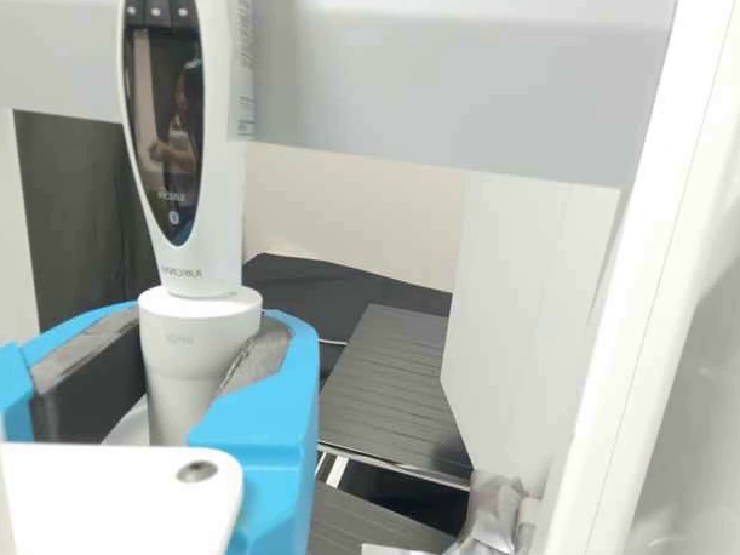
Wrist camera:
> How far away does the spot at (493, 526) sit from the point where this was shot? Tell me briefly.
Maybe 11.8 inches.
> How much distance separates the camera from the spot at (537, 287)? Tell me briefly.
Roughly 12.1 inches.
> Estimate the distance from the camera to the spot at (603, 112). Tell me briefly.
Somewhere near 5.3 inches.
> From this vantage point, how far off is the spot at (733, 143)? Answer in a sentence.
I'd say 4.9 inches.
